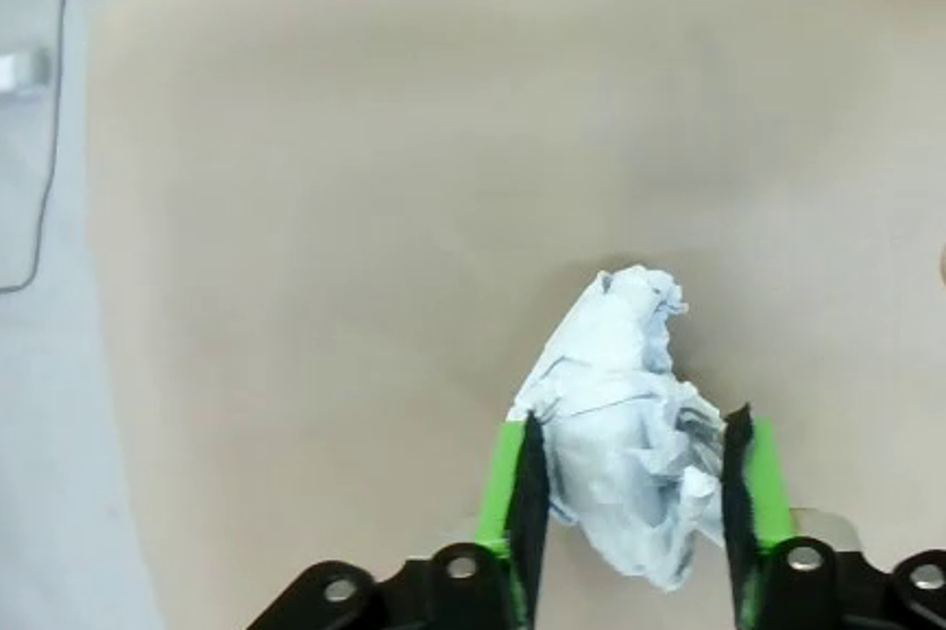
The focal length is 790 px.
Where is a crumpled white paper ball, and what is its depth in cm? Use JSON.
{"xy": [622, 421], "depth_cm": 14.5}
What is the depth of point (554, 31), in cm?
16.6
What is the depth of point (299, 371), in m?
0.17
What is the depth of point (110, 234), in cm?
17.2
